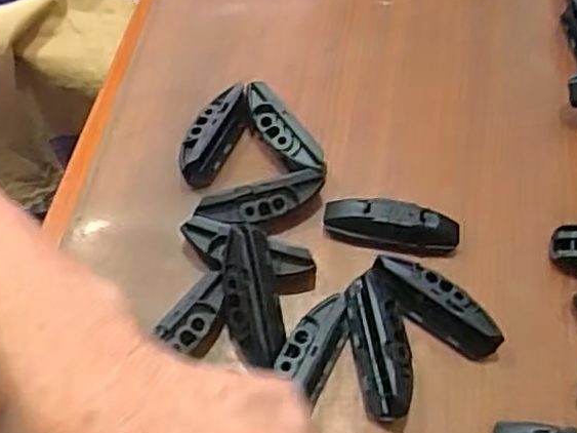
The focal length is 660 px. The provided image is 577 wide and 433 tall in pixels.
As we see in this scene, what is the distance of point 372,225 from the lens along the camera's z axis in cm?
35.0

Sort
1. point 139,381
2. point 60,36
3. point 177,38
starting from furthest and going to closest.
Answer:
1. point 60,36
2. point 177,38
3. point 139,381

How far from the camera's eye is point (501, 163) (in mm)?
393

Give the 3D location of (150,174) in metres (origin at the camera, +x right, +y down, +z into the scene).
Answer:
(-0.080, -0.024, 0.379)

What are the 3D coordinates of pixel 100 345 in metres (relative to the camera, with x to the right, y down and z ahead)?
(-0.062, 0.043, 0.220)

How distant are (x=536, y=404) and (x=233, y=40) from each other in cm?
28.7

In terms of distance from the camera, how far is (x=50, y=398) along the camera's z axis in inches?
8.10

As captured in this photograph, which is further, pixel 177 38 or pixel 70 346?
pixel 177 38

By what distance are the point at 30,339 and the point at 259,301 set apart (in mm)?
128

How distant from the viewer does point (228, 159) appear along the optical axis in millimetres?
388

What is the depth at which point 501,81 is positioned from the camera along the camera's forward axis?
1.399ft

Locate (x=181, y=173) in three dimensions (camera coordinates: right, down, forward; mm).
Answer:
(-60, -24, 372)

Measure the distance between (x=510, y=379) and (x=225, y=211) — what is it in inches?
6.60

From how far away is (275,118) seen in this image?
38.2cm

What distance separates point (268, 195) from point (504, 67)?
19.5 cm

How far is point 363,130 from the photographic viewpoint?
1.309ft

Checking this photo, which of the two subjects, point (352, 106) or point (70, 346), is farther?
point (352, 106)

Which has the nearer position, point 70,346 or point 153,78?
point 70,346

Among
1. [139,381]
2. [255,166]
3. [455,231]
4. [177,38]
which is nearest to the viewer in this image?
[139,381]

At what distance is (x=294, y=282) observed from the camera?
33.9cm

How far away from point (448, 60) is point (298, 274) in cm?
19.2

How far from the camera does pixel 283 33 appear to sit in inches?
17.33

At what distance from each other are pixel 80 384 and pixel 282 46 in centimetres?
28.5
